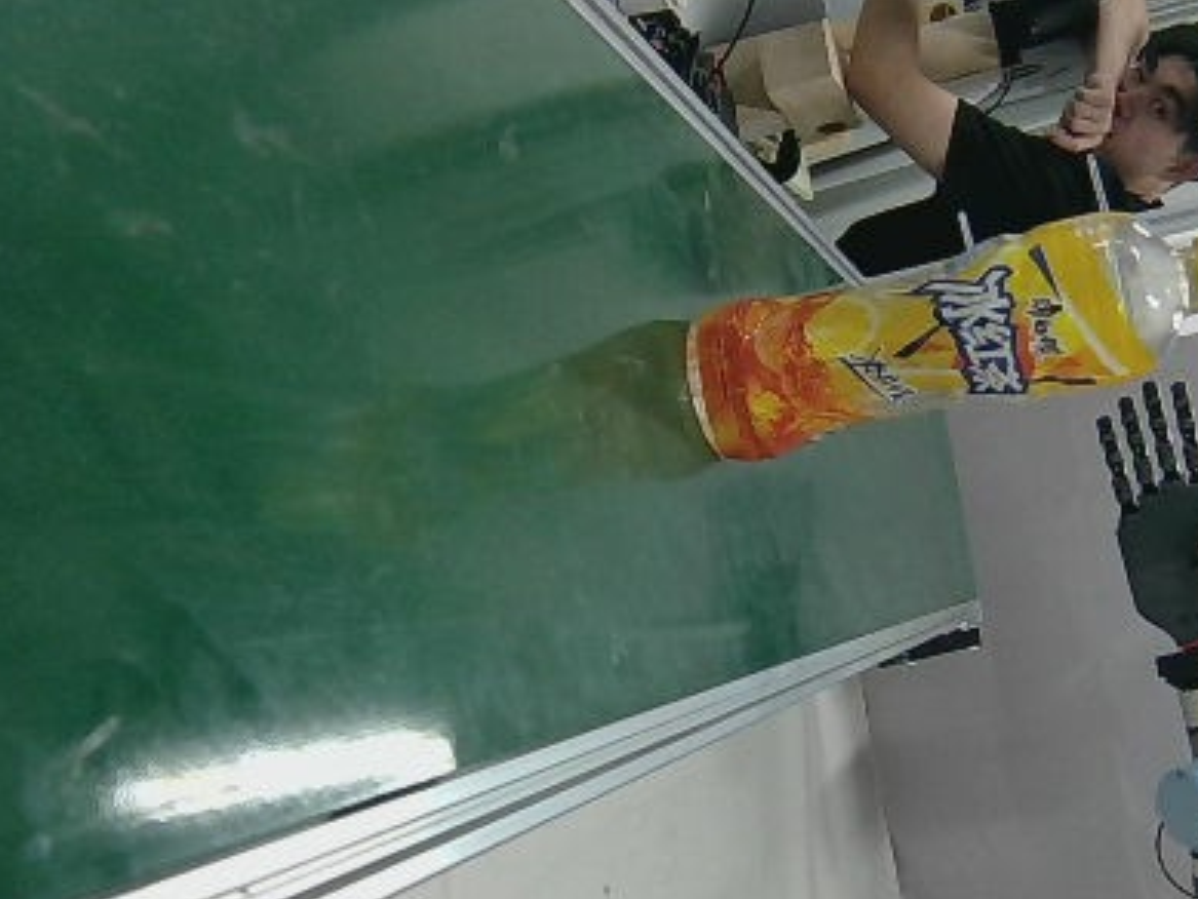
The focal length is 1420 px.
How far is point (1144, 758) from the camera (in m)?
1.69
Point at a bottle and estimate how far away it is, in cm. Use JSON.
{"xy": [1082, 300], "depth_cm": 52.3}
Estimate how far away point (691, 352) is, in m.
0.56
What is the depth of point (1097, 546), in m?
1.69
